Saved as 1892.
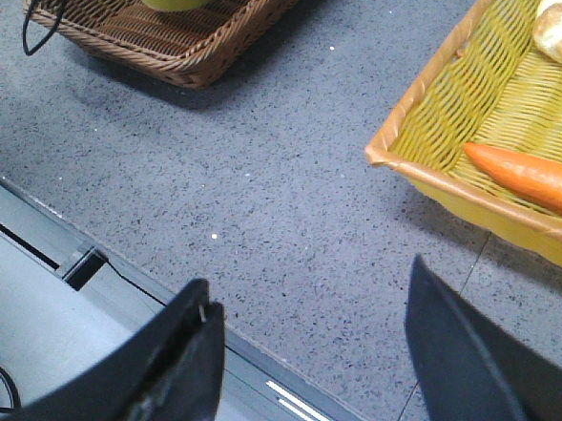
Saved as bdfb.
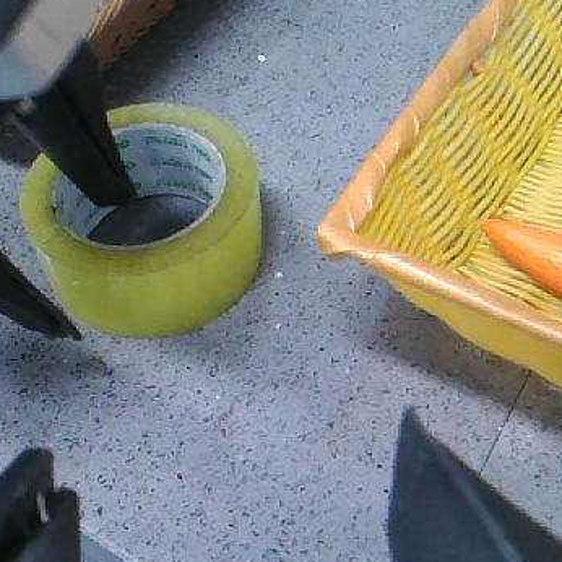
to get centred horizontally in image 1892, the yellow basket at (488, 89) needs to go left.
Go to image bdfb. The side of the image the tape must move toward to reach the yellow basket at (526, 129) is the right.
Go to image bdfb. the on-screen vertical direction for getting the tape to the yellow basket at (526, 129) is up
